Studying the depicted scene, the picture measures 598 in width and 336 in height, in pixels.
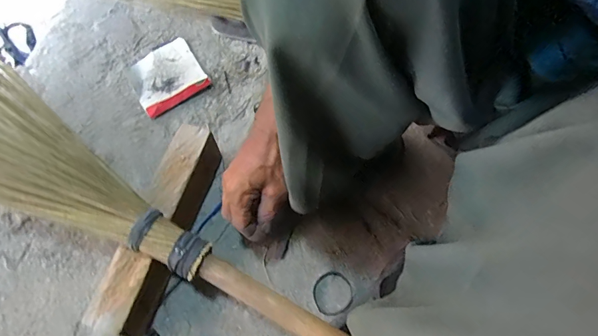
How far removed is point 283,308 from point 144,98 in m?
0.467

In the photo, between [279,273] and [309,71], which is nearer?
[309,71]

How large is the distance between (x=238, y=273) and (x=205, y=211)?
17.1 cm

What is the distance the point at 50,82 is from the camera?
697 millimetres

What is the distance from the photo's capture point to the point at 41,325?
1.767ft

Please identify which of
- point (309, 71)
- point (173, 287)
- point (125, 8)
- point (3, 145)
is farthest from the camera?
point (125, 8)

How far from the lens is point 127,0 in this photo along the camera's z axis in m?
0.770

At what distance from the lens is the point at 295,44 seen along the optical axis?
0.616ft

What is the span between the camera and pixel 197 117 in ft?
2.204

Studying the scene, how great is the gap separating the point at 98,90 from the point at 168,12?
217 mm

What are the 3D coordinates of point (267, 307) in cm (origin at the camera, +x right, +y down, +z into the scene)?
(-3.8, 16.7, 43.9)

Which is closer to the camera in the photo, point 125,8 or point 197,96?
point 197,96

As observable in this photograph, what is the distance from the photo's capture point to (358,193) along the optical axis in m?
0.596

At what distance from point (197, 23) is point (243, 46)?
112mm

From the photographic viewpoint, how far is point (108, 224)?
44.4 centimetres

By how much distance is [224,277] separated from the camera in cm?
44.8

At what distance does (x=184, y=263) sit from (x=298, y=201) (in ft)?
0.549

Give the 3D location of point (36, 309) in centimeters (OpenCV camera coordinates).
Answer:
(-39.9, 21.4, 54.9)

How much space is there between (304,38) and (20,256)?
2.069ft

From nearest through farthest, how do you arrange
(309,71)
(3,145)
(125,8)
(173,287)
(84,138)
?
1. (309,71)
2. (3,145)
3. (173,287)
4. (84,138)
5. (125,8)

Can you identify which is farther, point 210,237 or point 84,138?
point 84,138

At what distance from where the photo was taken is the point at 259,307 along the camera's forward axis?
438 mm

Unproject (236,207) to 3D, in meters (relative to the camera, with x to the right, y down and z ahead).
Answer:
(-0.073, 0.046, 0.426)
